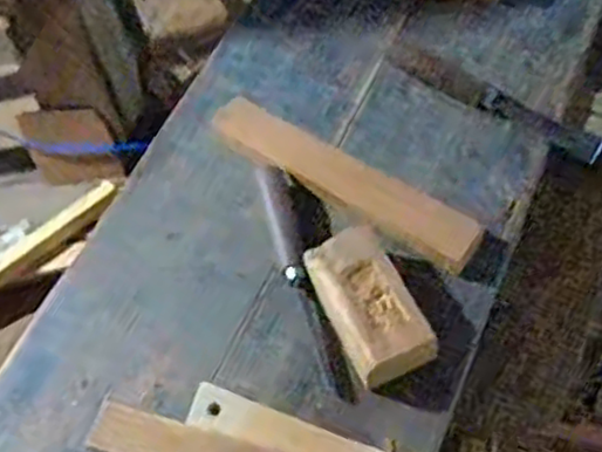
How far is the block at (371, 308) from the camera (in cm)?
73.2
